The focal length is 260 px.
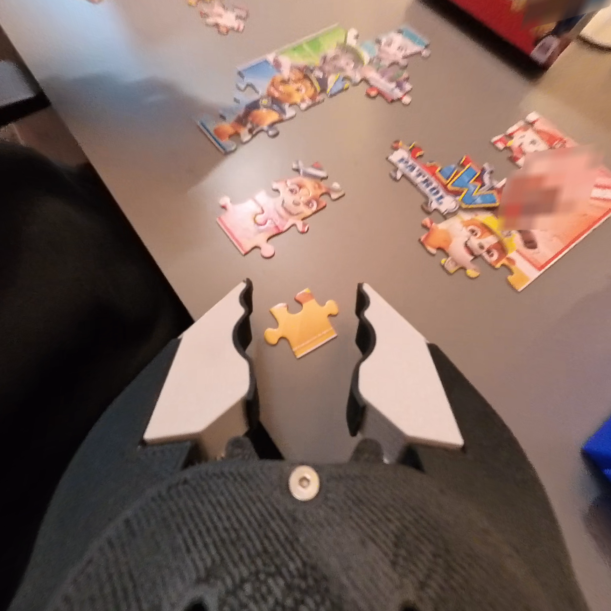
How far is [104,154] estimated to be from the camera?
211mm

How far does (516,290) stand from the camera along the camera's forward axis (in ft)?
0.641

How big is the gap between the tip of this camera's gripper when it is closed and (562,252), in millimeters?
217

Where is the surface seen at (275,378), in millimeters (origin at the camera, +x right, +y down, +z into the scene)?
(-20, 47, 167)

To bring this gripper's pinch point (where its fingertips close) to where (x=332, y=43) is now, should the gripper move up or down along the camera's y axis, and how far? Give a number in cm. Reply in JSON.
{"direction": "up", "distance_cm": 26.2}

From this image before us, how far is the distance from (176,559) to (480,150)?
0.324 meters

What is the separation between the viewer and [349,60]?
0.865 feet

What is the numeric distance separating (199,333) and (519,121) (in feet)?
1.149

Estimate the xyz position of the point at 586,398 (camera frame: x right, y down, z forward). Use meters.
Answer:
(0.190, 0.063, 0.173)

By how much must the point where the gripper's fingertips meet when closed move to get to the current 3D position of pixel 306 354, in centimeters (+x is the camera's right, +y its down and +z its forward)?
(0.1, 4.7, 2.0)

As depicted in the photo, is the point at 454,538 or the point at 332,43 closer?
the point at 454,538

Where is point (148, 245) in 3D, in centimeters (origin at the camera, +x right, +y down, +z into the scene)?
(-11.6, -4.4, 18.9)

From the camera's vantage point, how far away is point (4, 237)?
148 mm

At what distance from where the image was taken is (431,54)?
0.274m

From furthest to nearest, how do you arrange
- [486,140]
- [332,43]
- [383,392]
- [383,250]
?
1. [332,43]
2. [486,140]
3. [383,250]
4. [383,392]

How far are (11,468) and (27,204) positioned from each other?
0.513ft

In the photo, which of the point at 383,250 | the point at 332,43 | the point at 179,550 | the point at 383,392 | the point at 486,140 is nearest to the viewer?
the point at 179,550

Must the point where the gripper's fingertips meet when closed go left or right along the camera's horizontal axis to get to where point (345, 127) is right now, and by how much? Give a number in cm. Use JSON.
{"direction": "right", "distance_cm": 3.7}

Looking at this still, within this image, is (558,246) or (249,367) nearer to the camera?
(249,367)

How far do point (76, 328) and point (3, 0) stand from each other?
37.9cm

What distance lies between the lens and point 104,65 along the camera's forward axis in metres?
0.242

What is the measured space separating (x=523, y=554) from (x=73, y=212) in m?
0.272

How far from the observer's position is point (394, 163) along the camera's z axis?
0.226m

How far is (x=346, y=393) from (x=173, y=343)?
0.115 m

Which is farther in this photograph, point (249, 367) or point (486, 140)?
point (486, 140)

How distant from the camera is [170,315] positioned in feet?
0.619

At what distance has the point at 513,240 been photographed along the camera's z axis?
208 millimetres
